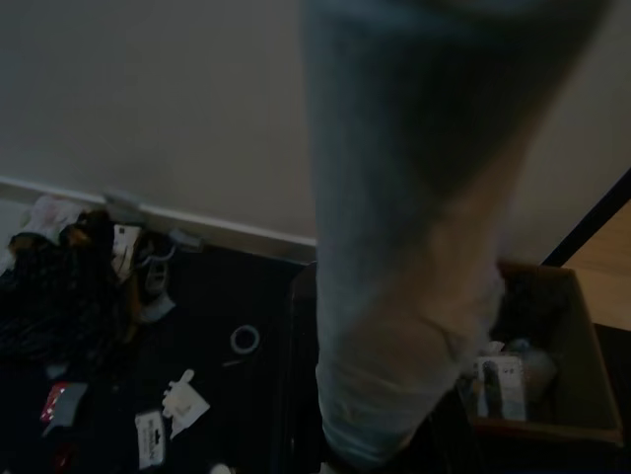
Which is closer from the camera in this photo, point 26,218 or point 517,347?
point 517,347

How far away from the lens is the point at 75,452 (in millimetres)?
621

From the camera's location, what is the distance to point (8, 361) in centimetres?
68.7

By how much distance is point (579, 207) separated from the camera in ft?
1.797

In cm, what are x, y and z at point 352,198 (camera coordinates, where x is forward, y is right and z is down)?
(4.5, 0.4, -0.4)

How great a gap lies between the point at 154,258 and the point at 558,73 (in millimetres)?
857

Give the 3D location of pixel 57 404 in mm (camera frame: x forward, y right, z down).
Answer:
(660, -439, 282)

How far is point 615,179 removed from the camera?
1.620 feet

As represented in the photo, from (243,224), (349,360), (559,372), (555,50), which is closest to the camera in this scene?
(555,50)

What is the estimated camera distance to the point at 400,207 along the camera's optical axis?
4.4cm

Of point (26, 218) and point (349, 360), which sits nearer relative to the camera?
point (349, 360)

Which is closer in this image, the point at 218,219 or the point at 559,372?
the point at 559,372

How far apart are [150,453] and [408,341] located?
0.709m

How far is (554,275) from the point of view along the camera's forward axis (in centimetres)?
64.4

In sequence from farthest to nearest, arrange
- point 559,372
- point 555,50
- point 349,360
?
point 559,372 > point 349,360 > point 555,50

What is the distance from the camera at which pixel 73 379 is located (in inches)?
27.00

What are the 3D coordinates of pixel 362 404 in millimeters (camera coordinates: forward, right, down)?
(63, 6, 27)

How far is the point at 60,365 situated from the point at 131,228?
280mm

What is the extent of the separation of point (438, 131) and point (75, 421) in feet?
2.623

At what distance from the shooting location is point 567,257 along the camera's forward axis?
0.627 meters

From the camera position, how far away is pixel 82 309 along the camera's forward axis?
2.290ft

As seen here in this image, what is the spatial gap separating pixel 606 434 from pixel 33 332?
888 millimetres

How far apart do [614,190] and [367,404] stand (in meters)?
0.579
